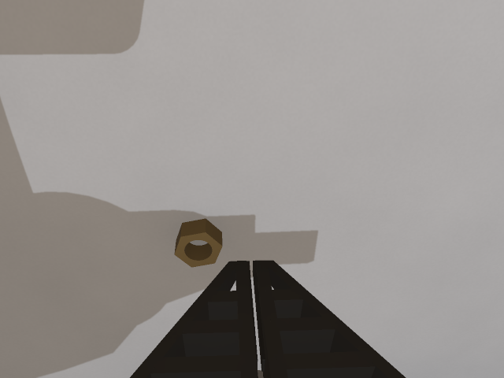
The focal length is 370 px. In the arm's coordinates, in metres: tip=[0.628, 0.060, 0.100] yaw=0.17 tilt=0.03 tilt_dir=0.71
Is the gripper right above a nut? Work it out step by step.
Nut: pixel (196, 251)
Going straight down, the gripper lands at: (244, 214)
Error right in the image ≈ -0.015 m
Error up in the image ≈ -0.012 m
Image right, in the arm's axes = (cos(yaw), sin(yaw)) = (cos(0.17), sin(0.17)) = (0.986, 0.169)
Image up, in the arm's axes = (-sin(yaw), cos(yaw)) = (-0.169, 0.986)
Move = error right · image right + error up · image up = -0.015 · (0.986, 0.169) + (-0.012) · (-0.169, 0.986) = (-0.013, -0.014) m
Goal = tip + move = (0.628, 0.060) + (-0.013, -0.014) = (0.615, 0.046) m
Distance to move = √((-0.013)² + (-0.014)²) = 0.019 m
Lined up (within 0.02 m)? 0.019 < 0.02, so yes
